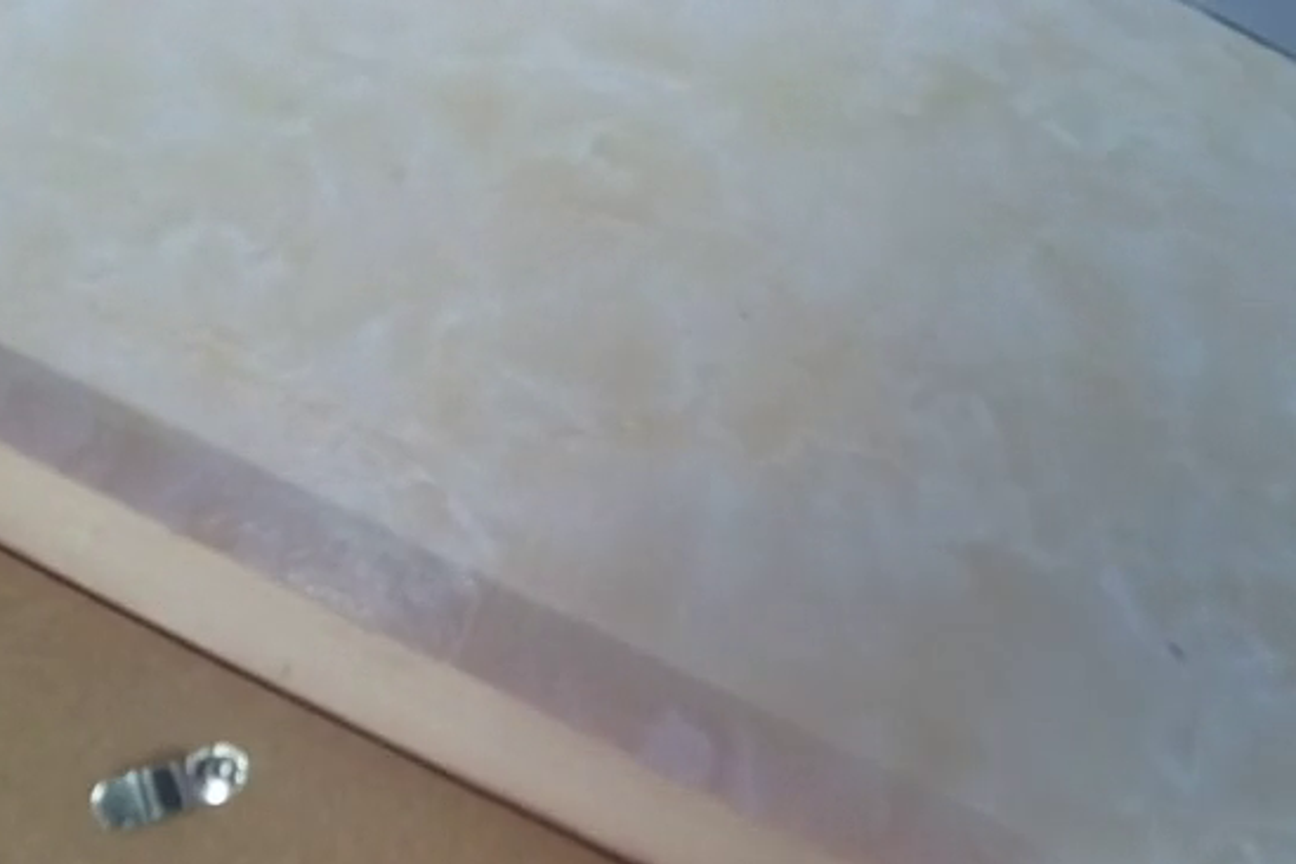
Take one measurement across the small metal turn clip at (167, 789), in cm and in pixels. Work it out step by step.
Physical size ≈ 2.5 cm
Edges: (96, 812), (249, 764)
Apparent size = √((249 - 96)² + (812 - 764)²) = 160 px
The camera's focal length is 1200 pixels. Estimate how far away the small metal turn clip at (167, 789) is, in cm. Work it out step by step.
Depth = focal length · physical size / apparent size = 1200 · 2.5 / 160 = 18.8 cm
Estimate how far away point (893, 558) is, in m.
0.204
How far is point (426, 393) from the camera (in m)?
0.207
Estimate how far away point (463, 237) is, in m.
0.213
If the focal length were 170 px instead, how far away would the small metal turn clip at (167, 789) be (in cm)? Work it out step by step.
Depth = focal length · physical size / apparent size = 170 · 2.5 / 160 = 2.7 cm
